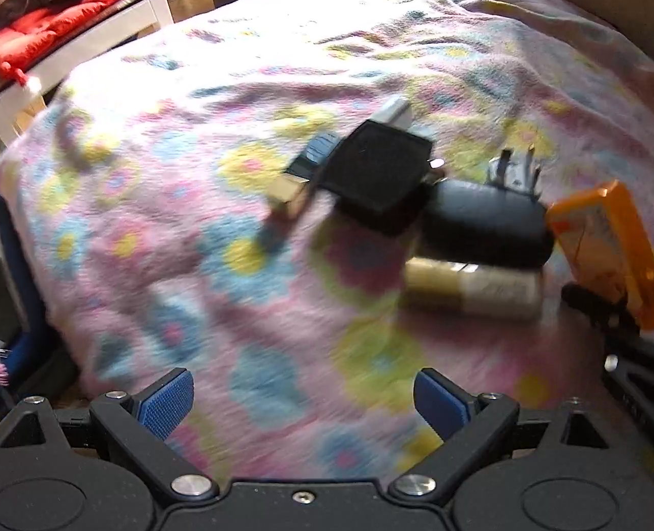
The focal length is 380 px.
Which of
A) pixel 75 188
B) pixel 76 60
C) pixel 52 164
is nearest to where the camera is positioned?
pixel 75 188

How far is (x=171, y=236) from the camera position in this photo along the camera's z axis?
0.805 ft

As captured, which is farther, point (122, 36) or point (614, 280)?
point (122, 36)

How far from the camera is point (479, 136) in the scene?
11.24 inches

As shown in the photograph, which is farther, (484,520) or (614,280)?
(614,280)

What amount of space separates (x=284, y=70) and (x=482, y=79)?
19.9cm

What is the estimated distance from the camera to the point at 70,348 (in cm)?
26.0

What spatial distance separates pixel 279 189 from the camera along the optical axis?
24.0 cm

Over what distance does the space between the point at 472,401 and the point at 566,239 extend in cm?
14.0

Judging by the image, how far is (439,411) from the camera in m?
0.115

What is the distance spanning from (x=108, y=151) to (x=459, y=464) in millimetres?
374

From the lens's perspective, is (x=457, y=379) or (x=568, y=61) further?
(x=568, y=61)

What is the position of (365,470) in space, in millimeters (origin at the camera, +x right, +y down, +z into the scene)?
(21, 105, 175)

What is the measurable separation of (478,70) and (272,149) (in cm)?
22.4

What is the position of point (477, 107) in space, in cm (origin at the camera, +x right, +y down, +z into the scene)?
(13.7, -14.3, 30.3)

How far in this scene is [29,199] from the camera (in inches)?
12.72

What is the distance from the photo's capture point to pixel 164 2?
1.984 ft

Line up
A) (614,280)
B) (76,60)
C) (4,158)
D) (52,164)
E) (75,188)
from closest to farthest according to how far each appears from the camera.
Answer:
(614,280) → (75,188) → (52,164) → (4,158) → (76,60)

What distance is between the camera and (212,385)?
205mm

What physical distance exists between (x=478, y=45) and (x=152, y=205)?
394 millimetres

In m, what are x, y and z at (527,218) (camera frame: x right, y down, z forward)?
(0.123, -0.030, 0.210)

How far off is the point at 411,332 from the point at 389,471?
0.078 m

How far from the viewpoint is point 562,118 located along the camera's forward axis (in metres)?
0.295
